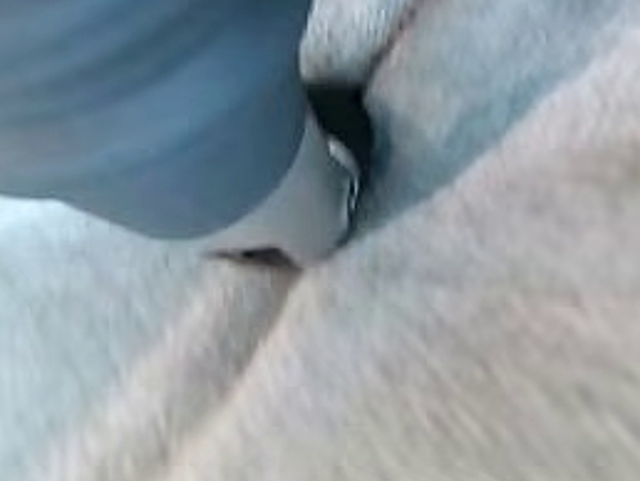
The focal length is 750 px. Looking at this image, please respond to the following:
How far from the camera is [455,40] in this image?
0.282 feet

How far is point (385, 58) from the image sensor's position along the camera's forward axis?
0.308ft

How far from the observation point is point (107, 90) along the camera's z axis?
71 mm

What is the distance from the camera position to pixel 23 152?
0.077 m
